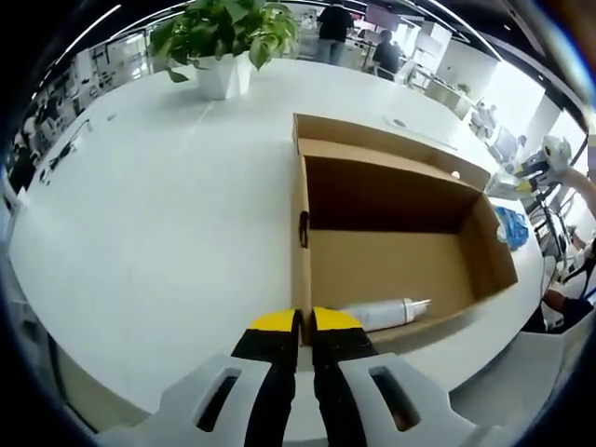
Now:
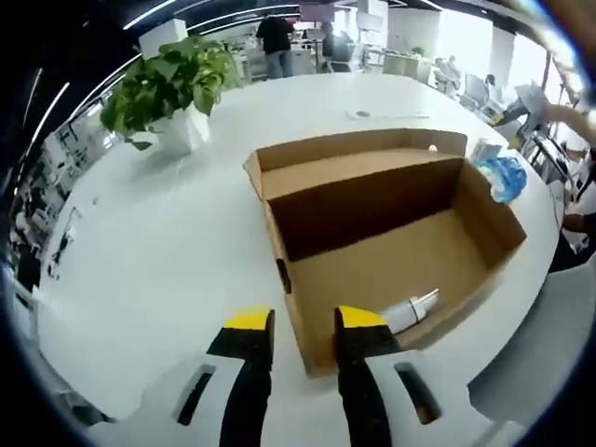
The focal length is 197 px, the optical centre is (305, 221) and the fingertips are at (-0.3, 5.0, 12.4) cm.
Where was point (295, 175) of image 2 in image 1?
[332, 148]
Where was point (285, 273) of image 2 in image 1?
[304, 228]
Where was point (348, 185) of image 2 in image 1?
[382, 173]
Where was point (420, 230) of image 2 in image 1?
[425, 243]
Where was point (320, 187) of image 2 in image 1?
[358, 164]
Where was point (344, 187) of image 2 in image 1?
[378, 173]
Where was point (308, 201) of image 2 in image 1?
[342, 173]
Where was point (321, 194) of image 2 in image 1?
[357, 171]
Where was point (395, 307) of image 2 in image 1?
[390, 303]
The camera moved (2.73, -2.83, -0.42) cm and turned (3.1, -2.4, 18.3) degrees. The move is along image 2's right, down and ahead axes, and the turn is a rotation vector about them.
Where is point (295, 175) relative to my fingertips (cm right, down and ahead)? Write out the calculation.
Match in image 1: (332, 148)
Lens distortion: small
Without the rotation = (332, 148) rotated by (-3.1, 2.4, -18.3) degrees = (317, 153)
Parallax in x = 317 - 295 = 22 px
Pixels from centre = 317 - 305 = 12 px
Depth = (focal length * move right - pixels from centre * move ahead) / parallax = (197 * 2.73 - 12 * (-0.42)) / 22 = (537.81 - (-5.04)) / 22 = 542.85 / 22 = 24.7 cm
Right of the camera = (x - centre x) * depth / focal length = (295 - 305) * 24.7 / 197 = -1.3 cm
Down from the camera = (y - centre y) * depth / focal length = (175 - 221) * 24.7 / 197 = -5.8 cm
From the fingertips = (right, down, depth) - fingertips = (-1.3, -5.8, 24.7) - (-0.3, 5.0, 12.4) = (-1.0, -10.8, 12.3) cm
Between the fingers? no
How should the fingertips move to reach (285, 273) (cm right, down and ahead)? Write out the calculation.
Match in image 1: (304, 228)
Lens distortion: small
Without the rotation = (304, 228) rotated by (-3.1, 2.4, -18.3) degrees = (316, 237)
Parallax in y = 237 - 273 = -36 px
Pixels from centre = 237 - 221 = 16 px
Depth = (focal length * move down - pixels from centre * move ahead) / parallax = (197 * (-2.83) - 16 * (-0.42)) / (-36) = (-557.51 - (-6.72)) / (-36) = -550.79 / (-36) = 15.3 cm
Right of the camera = (x - centre x) * depth / focal length = (285 - 305) * 15.3 / 197 = -1.6 cm
Down from the camera = (y - centre y) * depth / focal length = (273 - 221) * 15.3 / 197 = 4.0 cm
From the fingertips = (right, down, depth) - fingertips = (-1.6, 4.0, 15.3) - (-0.3, 5.0, 12.4) = (-1.3, -1.0, 2.9) cm
Between the fingers? no
